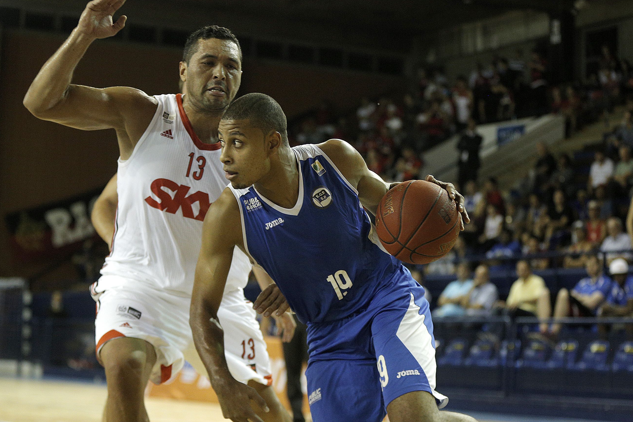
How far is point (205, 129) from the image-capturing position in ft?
13.6

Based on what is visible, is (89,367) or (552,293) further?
(89,367)

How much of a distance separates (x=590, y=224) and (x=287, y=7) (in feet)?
43.4

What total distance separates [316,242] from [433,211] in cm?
51

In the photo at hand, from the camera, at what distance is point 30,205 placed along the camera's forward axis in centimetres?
2134

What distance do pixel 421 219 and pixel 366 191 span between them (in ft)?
1.11

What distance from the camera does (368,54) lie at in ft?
82.1

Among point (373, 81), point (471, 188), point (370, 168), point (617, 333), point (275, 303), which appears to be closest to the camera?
point (275, 303)

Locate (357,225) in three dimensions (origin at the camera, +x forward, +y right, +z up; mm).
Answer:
(3570, 176, -62)

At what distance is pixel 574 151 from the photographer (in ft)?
39.5

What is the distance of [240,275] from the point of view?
14.0ft

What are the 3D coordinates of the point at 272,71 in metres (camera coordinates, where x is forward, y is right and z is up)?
(23.96, -1.28, 4.05)

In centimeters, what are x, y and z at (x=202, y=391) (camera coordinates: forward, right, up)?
(1183, -164, -259)

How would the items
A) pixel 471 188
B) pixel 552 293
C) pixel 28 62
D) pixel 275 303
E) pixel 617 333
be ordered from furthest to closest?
1. pixel 28 62
2. pixel 471 188
3. pixel 552 293
4. pixel 617 333
5. pixel 275 303

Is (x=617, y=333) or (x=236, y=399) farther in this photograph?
(x=617, y=333)

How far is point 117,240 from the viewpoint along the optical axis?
413cm

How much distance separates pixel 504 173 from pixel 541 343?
6304mm

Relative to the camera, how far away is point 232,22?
2259cm

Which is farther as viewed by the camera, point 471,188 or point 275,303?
point 471,188

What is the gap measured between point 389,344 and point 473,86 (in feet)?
46.1

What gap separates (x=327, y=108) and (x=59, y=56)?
20.0 m

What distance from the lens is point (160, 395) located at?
1263cm

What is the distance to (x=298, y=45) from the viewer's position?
79.6 ft
